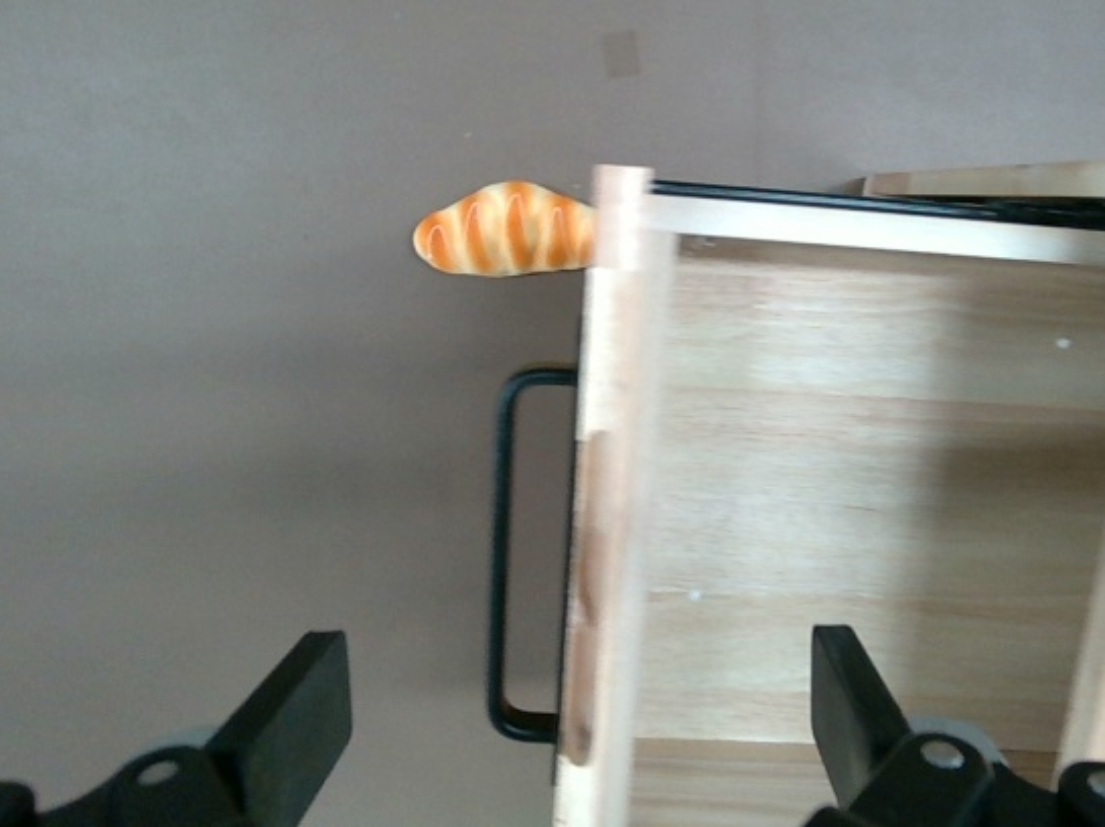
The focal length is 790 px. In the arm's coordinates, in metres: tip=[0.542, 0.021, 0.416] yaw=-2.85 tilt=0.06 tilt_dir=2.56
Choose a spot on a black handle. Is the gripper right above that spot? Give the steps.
Black handle: pixel (516, 724)
Spot straight below the gripper: (582, 444)
Offset right in the image ≈ -0.035 m
Offset up in the image ≈ -0.151 m
Image right, in the arm's axes = (cos(yaw), sin(yaw)) = (cos(-2.85), sin(-2.85)) = (-0.958, -0.287)
Image up, in the arm's axes = (-sin(yaw), cos(yaw)) = (0.287, -0.958)
Move = offset right × image right + offset up × image up = -0.035 × (-0.958, -0.287) + (-0.151) × (0.287, -0.958) = (-0.010, 0.155) m
New position = tip + move = (0.542, 0.021) + (-0.010, 0.155) = (0.532, 0.176) m
Length of the move = √((-0.010)² + 0.155²) = 0.155 m
Lined up (within 0.02 m)? 0.155 ≥ 0.02, so no
